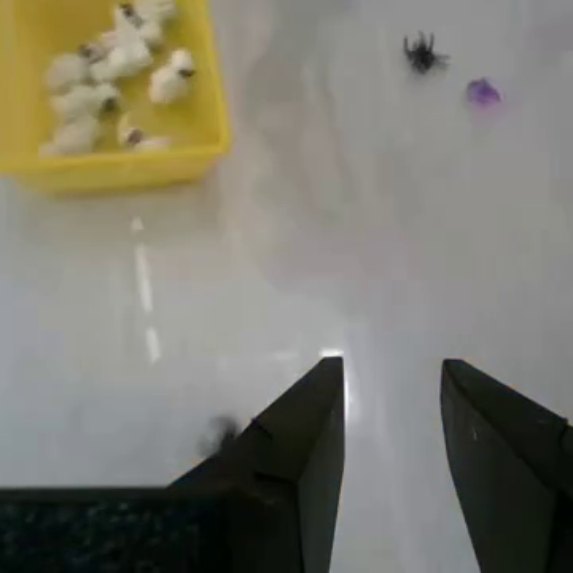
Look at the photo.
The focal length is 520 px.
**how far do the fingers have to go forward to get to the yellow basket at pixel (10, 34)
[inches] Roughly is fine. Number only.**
8

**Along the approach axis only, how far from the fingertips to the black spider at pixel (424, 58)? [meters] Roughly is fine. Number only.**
0.29

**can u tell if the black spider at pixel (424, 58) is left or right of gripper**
right

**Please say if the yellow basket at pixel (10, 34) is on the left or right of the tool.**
left

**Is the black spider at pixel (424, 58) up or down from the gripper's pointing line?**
up

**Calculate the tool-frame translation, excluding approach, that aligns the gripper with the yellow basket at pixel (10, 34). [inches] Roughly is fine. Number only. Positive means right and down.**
(-8, -4)

